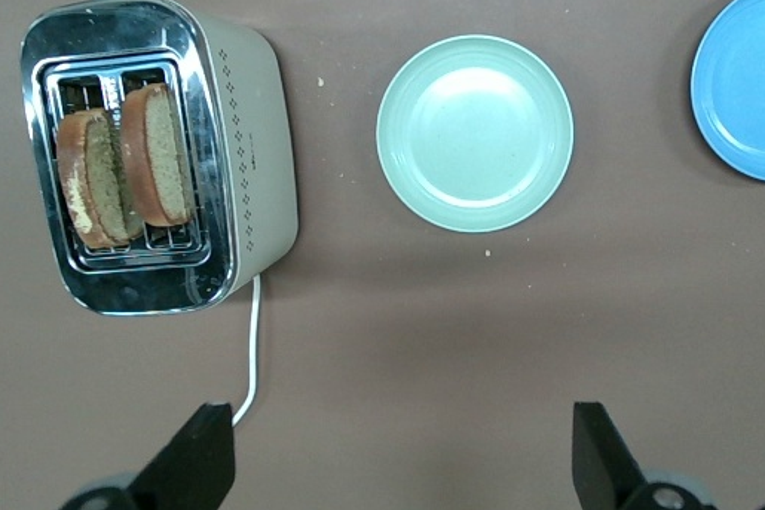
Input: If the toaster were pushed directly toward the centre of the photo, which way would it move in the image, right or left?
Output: Right.
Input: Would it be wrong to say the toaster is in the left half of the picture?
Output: No.
